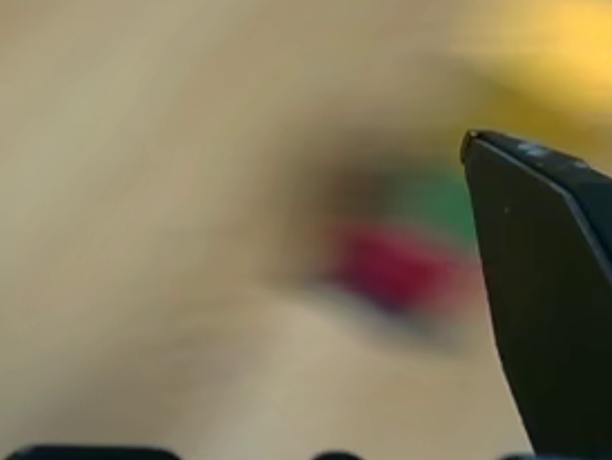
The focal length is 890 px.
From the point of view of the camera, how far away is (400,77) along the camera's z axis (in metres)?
0.34

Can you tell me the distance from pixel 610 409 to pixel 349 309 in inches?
7.78

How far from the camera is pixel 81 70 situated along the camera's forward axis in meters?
0.31

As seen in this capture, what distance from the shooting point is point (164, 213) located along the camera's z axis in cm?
28.8

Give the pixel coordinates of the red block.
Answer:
(385, 266)

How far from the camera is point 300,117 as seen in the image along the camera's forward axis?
1.056 feet

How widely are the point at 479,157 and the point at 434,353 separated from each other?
0.17m

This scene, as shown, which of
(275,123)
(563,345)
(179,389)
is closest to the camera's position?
(563,345)

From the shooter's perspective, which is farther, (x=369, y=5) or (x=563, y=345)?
(x=369, y=5)

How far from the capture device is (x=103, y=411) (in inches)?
9.89

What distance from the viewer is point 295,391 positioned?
0.885 feet

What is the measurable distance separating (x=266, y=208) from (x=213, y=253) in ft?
0.09

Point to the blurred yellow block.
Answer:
(599,52)

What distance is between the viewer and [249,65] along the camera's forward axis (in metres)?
0.33

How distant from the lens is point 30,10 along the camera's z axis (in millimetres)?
315

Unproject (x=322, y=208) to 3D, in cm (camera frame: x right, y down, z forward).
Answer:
(0.5, -0.8, 30.5)

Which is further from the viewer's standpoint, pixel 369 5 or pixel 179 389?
pixel 369 5

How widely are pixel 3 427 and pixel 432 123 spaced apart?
0.611ft

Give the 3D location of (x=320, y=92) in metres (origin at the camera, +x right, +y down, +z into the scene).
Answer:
(0.005, -0.051, 0.330)
